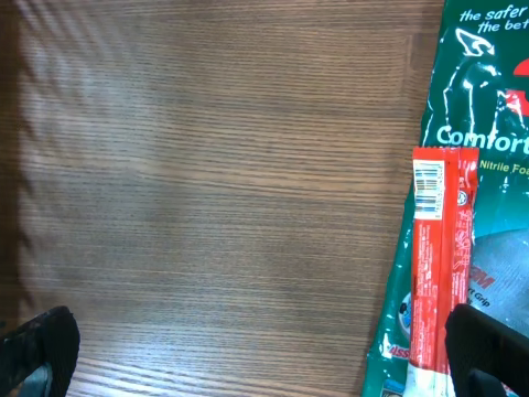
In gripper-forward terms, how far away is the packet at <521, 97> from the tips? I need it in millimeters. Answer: 114
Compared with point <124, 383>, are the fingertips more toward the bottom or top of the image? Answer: top
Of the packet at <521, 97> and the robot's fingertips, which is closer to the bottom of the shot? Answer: the robot's fingertips
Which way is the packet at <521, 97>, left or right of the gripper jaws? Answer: right
